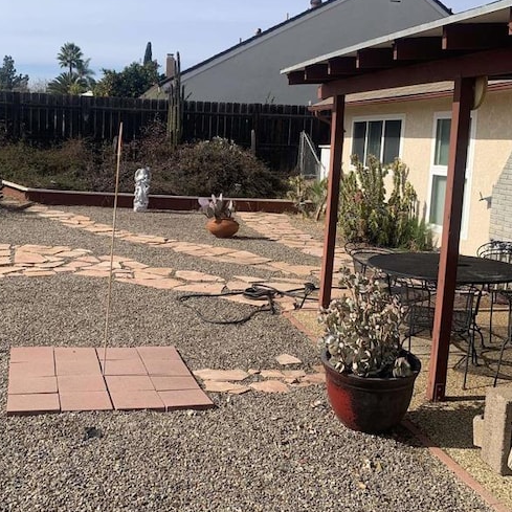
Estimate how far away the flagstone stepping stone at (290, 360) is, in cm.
503.1
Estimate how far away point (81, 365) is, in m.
4.60
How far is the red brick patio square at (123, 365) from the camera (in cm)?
462.5
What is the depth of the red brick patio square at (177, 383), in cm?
440.6
